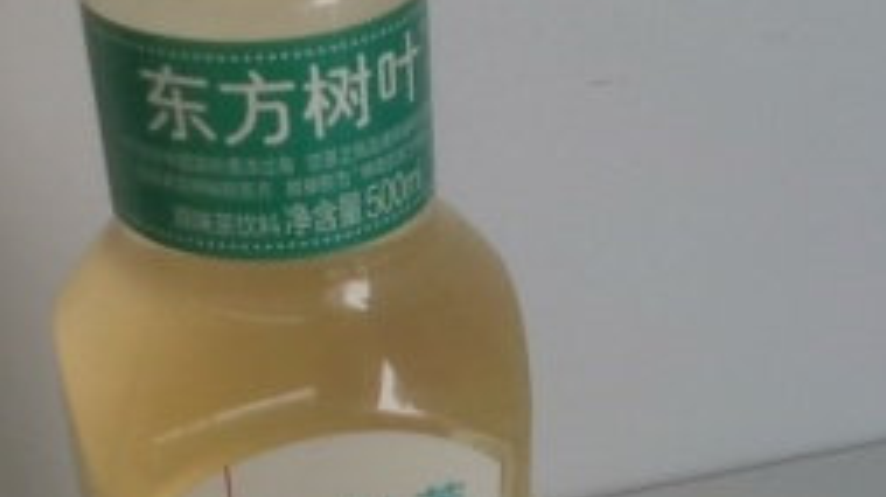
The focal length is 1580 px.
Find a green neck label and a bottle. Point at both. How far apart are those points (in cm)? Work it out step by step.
Green neck label: at (267, 141), depth ≈ 17.4 cm
Bottle: at (292, 344), depth ≈ 18.4 cm
Difference across the image ≈ 2.1 cm
Depth difference = 18.4 - 17.4 = 1.0 cm
Straight-line distance = √(difference across the image² + depth difference²) = √(2.1² + 1.0²) = 2.3 cm
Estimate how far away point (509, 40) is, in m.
0.306
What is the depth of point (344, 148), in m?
0.177
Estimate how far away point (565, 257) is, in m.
0.341
